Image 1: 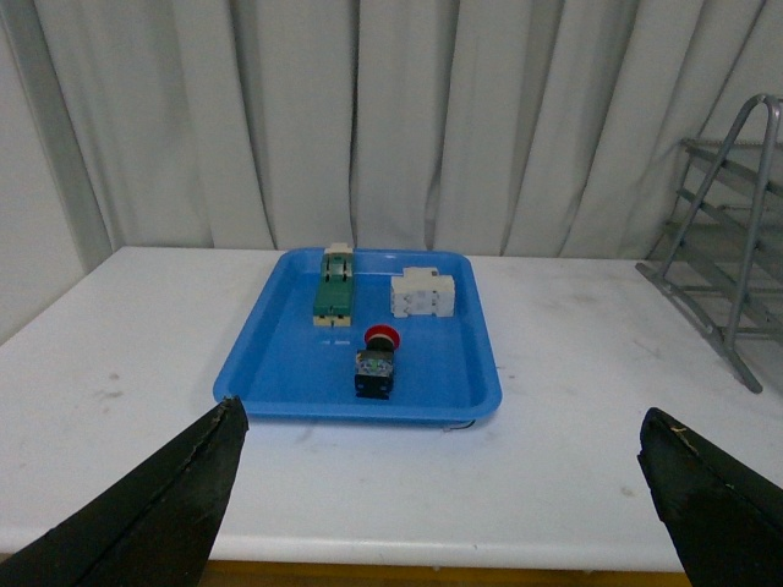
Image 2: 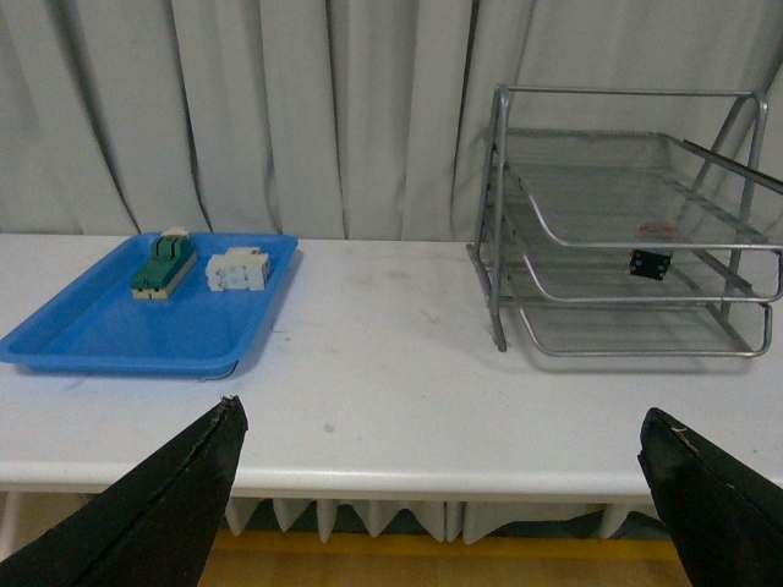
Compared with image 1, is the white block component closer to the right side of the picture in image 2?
No
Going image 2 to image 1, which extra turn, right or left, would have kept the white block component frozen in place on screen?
Right
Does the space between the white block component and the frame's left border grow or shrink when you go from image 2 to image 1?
Grow
